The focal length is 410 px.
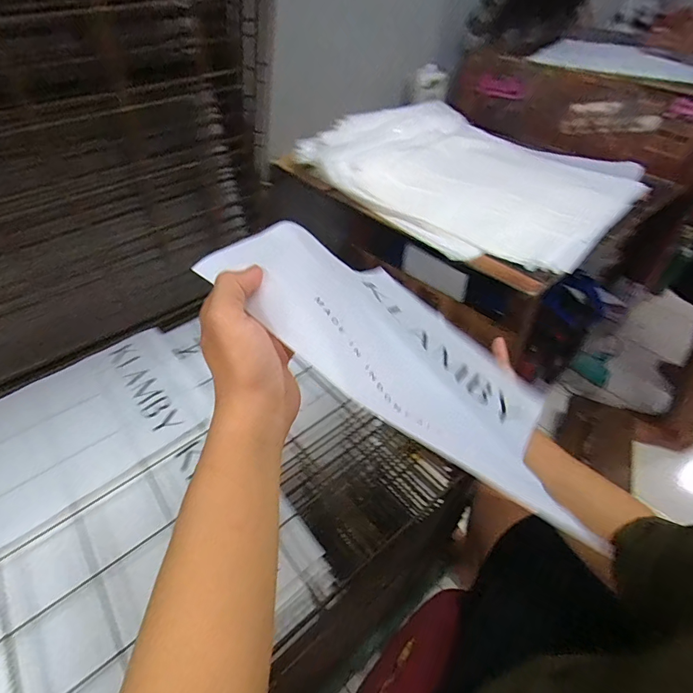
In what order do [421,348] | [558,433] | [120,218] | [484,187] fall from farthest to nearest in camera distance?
[558,433]
[484,187]
[120,218]
[421,348]

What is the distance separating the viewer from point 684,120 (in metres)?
0.79

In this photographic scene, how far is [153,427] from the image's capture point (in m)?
0.66

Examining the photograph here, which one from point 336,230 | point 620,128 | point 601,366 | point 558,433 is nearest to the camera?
point 620,128

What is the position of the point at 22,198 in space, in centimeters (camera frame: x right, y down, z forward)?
(-45.5, -20.8, 57.0)

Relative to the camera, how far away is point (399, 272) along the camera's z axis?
1.08 metres

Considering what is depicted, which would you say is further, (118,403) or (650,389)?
(650,389)

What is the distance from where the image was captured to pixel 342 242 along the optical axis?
110.8 cm

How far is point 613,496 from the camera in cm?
45.1

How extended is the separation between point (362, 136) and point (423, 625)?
918mm

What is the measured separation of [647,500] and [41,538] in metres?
1.52

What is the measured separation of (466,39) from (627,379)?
3.863 ft

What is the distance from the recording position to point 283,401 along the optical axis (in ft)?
0.85

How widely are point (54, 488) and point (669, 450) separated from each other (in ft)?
5.19

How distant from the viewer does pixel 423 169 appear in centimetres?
80.4

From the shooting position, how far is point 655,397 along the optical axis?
1431 mm

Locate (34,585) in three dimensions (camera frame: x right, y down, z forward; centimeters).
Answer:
(-39.1, 30.0, 51.0)

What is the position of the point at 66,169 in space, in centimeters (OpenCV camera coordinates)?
(-39.6, -25.1, 57.4)

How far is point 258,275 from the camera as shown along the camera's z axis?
0.900 ft

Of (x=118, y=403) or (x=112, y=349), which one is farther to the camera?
(x=112, y=349)

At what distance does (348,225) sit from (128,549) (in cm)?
80.0

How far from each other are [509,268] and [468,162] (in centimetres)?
33.1
